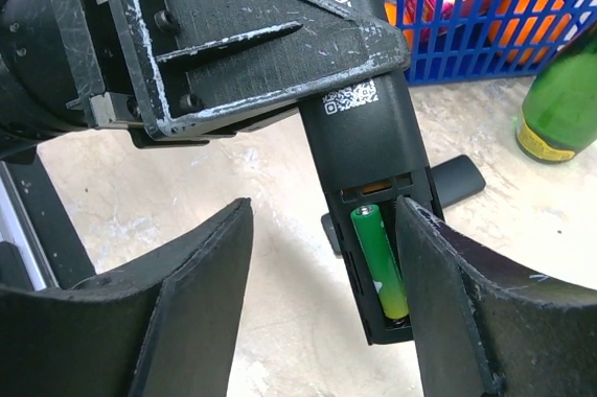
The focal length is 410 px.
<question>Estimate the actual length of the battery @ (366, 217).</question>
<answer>about 4.2 centimetres</answer>
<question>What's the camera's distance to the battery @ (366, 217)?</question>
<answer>about 13.8 centimetres</answer>
